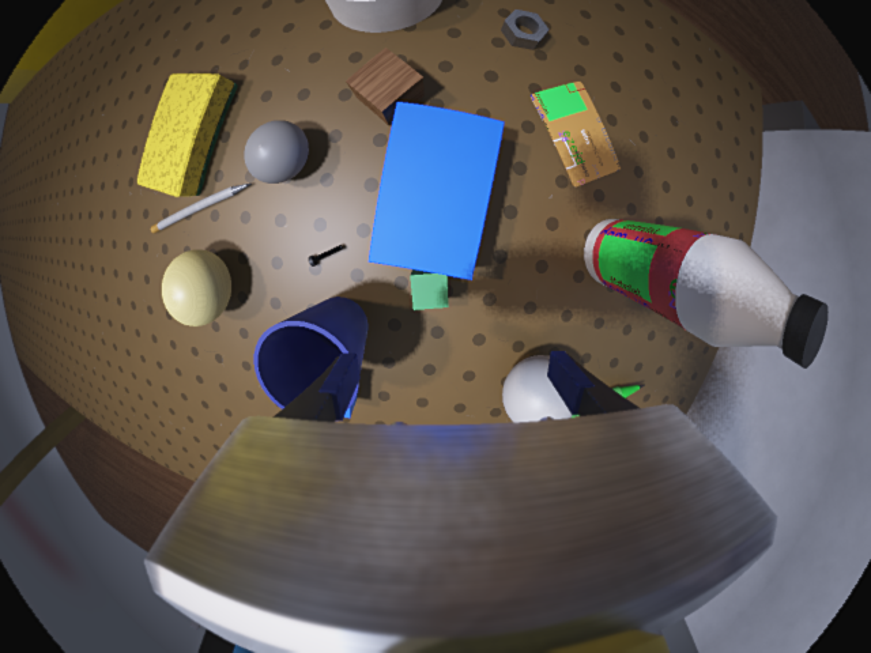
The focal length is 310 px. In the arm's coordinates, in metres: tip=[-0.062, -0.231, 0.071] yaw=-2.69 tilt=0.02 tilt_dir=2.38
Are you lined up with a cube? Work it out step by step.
Cube: pixel (429, 290)
Spot straight below the gripper: (445, 300)
Error right in the picture ≈ -0.011 m
Error up in the picture ≈ 0.007 m
Picture right, in the arm's axes = (cos(yaw), sin(yaw)) = (cos(-2.69), sin(-2.69)) = (-0.900, -0.436)
Picture up, in the arm's axes = (-sin(yaw), cos(yaw)) = (0.436, -0.900)
Move = error right × picture right + error up × picture up = -0.011 × (-0.900, -0.436) + 0.007 × (0.436, -0.900) = (0.013, -0.002) m
Goal = tip + move = (-0.062, -0.231) + (0.013, -0.002) = (-0.049, -0.233) m
Distance to move = √(0.013² + (-0.002)²) = 0.013 m
Lined up (within 0.02 m)? 0.013 < 0.02, so yes
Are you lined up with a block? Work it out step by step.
Block: pixel (387, 85)
Spot straight below the gripper: (445, 300)
Error right in the picture ≈ -0.039 m
Error up in the picture ≈ 0.156 m
Picture right, in the arm's axes = (cos(yaw), sin(yaw)) = (cos(-2.69), sin(-2.69)) = (-0.900, -0.436)
Picture up, in the arm's axes = (-sin(yaw), cos(yaw)) = (0.436, -0.900)
Move = error right × picture right + error up × picture up = -0.039 × (-0.900, -0.436) + 0.156 × (0.436, -0.900) = (0.103, -0.123) m
Goal = tip + move = (-0.062, -0.231) + (0.103, -0.123) = (0.041, -0.354) m
Distance to move = √(0.103² + (-0.123)²) = 0.160 m
Lined up (within 0.02 m)? 0.160 ≥ 0.02, so no
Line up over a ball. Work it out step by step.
Ball: pixel (532, 392)
Spot straight below the gripper: (445, 300)
Error right in the picture ≈ 0.066 m
Error up in the picture ≈ -0.063 m
Picture right, in the arm's axes = (cos(yaw), sin(yaw)) = (cos(-2.69), sin(-2.69)) = (-0.900, -0.436)
Picture up, in the arm's axes = (-sin(yaw), cos(yaw)) = (0.436, -0.900)
Move = error right × picture right + error up × picture up = 0.066 × (-0.900, -0.436) + (-0.063) × (0.436, -0.900) = (-0.087, 0.028) m
Goal = tip + move = (-0.062, -0.231) + (-0.087, 0.028) = (-0.149, -0.203) m
Distance to move = √((-0.087)² + 0.028²) = 0.091 m
Lined up already (within 0.02 m)? 0.091 ≥ 0.02, so no
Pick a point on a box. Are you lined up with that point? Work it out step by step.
Box: pixel (434, 189)
Spot straight below the gripper: (445, 300)
Error right in the picture ≈ -0.008 m
Error up in the picture ≈ 0.078 m
Picture right, in the arm's axes = (cos(yaw), sin(yaw)) = (cos(-2.69), sin(-2.69)) = (-0.900, -0.436)
Picture up, in the arm's axes = (-sin(yaw), cos(yaw)) = (0.436, -0.900)
Move = error right × picture right + error up × picture up = -0.008 × (-0.900, -0.436) + 0.078 × (0.436, -0.900) = (0.041, -0.067) m
Goal = tip + move = (-0.062, -0.231) + (0.041, -0.067) = (-0.021, -0.298) m
Distance to move = √(0.041² + (-0.067)²) = 0.079 m
Lined up (within 0.02 m)? 0.079 ≥ 0.02, so no
